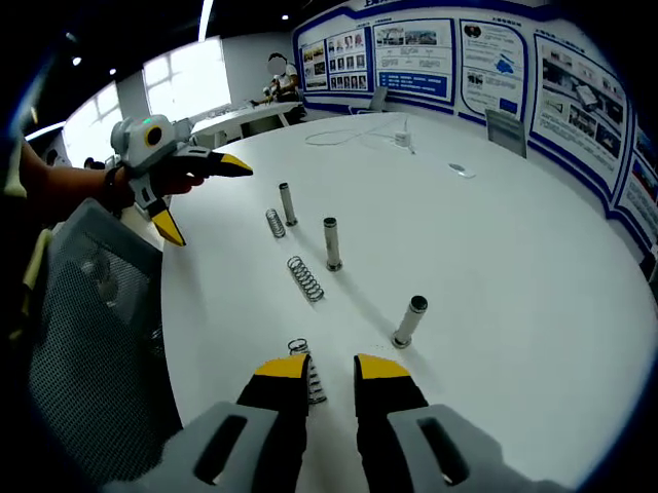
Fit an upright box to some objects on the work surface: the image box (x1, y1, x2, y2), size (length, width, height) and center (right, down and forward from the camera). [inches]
1. metal pin: [392, 296, 428, 348]; [0.5, 0.5, 2.3]; [2.2, 2.2, 5.4] in
2. metal pin: [324, 218, 342, 272]; [0.5, 0.5, 2.3]; [0.2, 0.0, 8.0] in

